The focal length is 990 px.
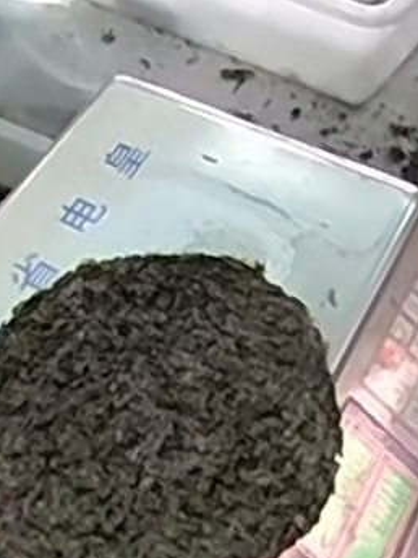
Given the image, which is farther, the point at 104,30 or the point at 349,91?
the point at 104,30

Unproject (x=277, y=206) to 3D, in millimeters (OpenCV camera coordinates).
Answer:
(42, -45, 604)

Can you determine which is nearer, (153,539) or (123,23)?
(153,539)

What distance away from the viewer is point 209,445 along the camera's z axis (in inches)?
20.02

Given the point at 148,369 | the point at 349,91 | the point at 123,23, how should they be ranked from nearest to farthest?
the point at 148,369
the point at 349,91
the point at 123,23

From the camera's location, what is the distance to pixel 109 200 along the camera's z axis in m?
0.613

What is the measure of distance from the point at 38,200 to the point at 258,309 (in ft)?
0.534

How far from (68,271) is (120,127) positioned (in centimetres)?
12.3

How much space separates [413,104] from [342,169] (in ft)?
0.662

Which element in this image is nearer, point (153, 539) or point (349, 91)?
point (153, 539)

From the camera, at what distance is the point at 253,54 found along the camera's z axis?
80.8cm

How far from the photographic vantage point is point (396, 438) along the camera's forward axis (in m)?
0.572

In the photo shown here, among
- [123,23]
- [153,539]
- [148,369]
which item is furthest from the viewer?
[123,23]

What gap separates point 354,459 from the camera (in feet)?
1.833

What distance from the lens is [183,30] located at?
33.03 inches

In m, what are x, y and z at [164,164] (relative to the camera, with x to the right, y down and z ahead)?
(-0.028, -0.073, 0.625)

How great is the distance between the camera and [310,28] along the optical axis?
731mm

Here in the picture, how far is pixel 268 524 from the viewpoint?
0.483 meters

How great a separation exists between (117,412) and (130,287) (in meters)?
0.071

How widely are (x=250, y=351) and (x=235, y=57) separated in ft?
1.198

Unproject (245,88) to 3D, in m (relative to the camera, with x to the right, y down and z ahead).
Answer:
(0.030, -0.157, 0.804)

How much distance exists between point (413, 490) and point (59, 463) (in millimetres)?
204

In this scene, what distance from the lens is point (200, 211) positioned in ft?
1.978
